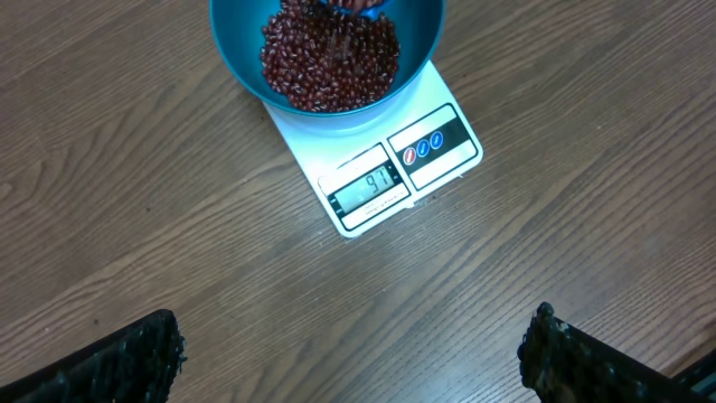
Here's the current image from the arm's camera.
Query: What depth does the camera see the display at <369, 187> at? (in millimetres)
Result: Roughly 332 millimetres.
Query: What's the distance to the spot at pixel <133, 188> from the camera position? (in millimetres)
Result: Roughly 351 millimetres.
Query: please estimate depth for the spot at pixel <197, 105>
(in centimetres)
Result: Roughly 35.7 centimetres.
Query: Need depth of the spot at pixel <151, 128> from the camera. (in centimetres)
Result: Roughly 35.5 centimetres.
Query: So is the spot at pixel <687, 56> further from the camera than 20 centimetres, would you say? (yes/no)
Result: Yes.
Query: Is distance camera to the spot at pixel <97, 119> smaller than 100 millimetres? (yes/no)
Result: No.
